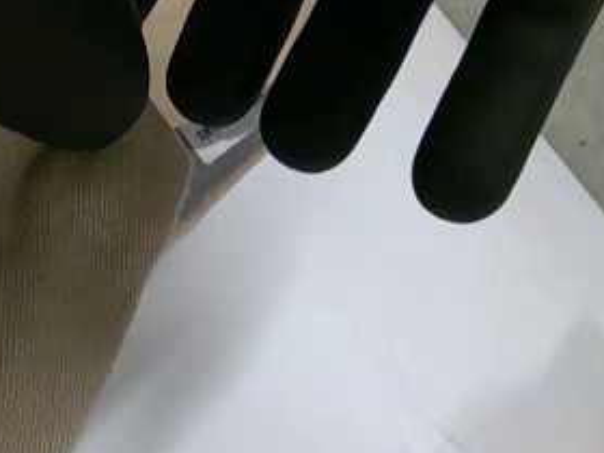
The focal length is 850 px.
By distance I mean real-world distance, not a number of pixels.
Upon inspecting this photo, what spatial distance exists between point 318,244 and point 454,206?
0.592ft

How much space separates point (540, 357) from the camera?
0.389 meters

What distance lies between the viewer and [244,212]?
28.0 cm

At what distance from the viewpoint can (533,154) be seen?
22.76 inches

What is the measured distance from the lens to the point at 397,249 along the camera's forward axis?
346 millimetres

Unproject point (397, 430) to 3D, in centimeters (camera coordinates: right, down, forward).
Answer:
(3.0, 6.4, 27.6)

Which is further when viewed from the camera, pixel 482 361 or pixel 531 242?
pixel 531 242

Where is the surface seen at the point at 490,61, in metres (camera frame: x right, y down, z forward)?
(0.026, -0.023, 0.121)

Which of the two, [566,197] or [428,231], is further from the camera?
[566,197]

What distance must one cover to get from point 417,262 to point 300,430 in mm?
127

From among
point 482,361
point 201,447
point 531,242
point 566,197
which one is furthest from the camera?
point 566,197

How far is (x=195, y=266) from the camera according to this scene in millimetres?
246

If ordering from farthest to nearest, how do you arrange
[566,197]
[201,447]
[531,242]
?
[566,197] > [531,242] > [201,447]

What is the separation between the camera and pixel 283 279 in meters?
0.275

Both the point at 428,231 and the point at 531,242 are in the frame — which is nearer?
the point at 428,231

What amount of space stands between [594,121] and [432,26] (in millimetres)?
135

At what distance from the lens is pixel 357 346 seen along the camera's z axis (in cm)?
28.5

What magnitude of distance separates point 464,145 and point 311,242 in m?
0.180

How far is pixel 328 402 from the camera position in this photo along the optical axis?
0.258 meters

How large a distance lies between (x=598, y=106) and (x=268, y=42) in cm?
52.1

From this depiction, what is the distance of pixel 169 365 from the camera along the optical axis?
8.53 inches

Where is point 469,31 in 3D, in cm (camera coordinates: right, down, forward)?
(11.8, -13.9, 61.8)

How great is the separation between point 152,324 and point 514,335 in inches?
8.19
